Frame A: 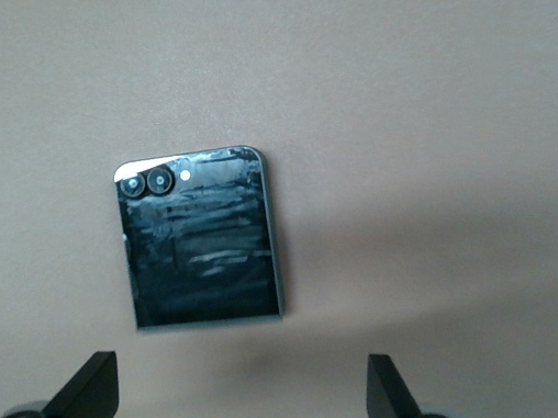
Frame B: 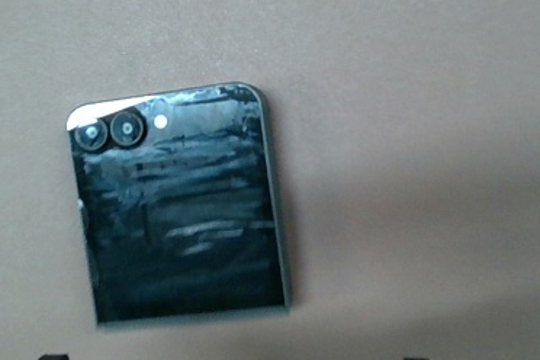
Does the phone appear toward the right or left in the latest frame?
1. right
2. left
2.
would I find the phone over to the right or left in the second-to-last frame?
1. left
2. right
1.
